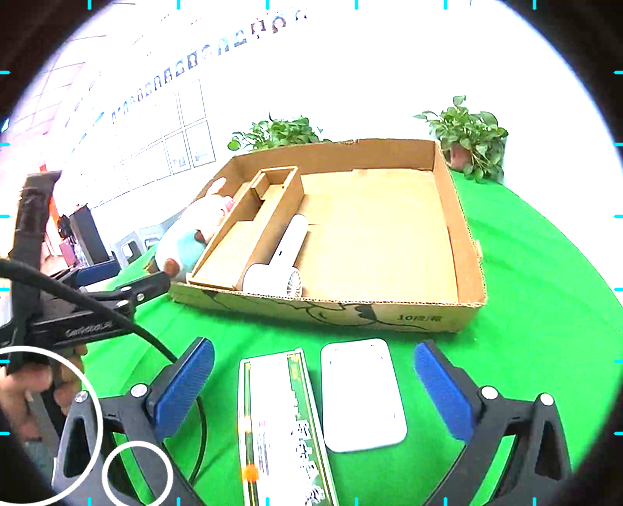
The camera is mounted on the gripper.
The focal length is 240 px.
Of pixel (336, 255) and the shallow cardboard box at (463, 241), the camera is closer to the shallow cardboard box at (463, 241).
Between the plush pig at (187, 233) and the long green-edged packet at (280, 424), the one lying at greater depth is the plush pig.
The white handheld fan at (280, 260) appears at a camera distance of 312 mm.
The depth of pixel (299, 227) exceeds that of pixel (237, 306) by 73 mm.
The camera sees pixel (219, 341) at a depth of 282 mm.
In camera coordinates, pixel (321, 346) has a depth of 258 mm.
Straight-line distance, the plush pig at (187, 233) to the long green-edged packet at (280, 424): 292 mm.
